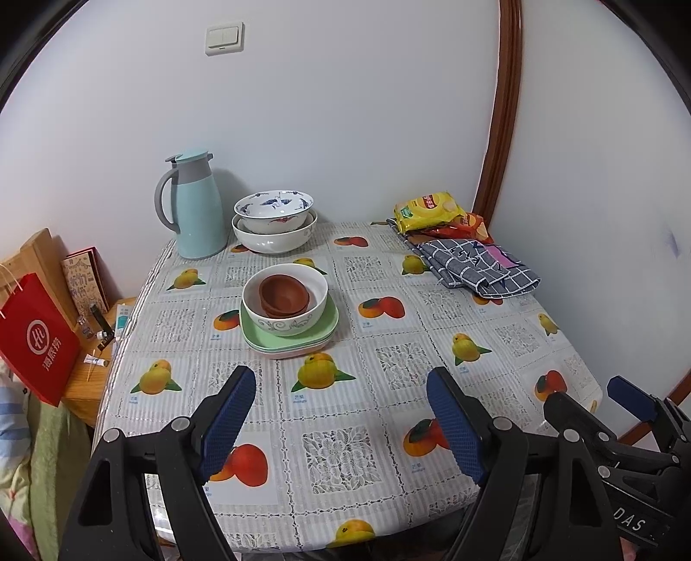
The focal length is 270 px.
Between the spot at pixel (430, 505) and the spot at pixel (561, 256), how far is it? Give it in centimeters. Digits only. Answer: 67.7
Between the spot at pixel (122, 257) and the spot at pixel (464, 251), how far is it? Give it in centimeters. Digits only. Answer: 94.7
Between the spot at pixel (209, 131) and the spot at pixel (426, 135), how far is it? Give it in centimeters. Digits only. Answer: 57.8
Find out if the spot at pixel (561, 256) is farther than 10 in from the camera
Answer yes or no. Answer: yes
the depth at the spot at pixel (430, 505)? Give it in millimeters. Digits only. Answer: 220
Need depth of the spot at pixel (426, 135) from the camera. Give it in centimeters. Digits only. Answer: 62.1
